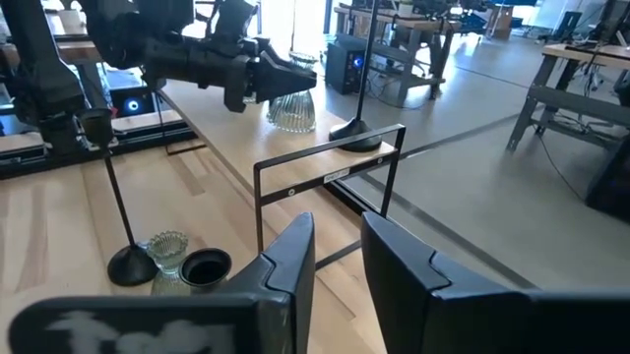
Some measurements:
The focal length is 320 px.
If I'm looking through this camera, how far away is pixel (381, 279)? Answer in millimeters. It's 87 mm away.
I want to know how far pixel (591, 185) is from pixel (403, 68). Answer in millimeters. Approximately 1932 mm.
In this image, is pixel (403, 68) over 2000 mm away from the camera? Yes
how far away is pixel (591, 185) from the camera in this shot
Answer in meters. 2.099 m, roughly.
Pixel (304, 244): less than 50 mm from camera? No
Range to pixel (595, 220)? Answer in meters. Roughly 1.962 m from the viewpoint.
